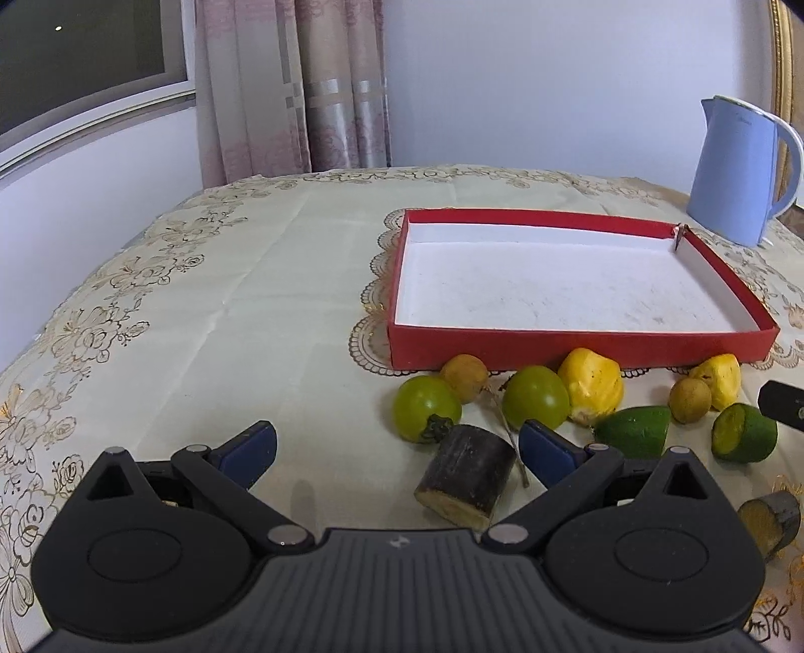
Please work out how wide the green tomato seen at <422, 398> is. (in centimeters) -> Around 3.3 centimeters, I'd say.
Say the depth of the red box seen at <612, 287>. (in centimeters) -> Looks like 28.8 centimeters.
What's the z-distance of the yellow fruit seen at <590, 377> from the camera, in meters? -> It's 0.182 meters away.
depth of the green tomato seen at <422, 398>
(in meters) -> Around 0.174 meters.
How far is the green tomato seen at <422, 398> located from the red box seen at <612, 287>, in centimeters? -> I get 22.1 centimeters.
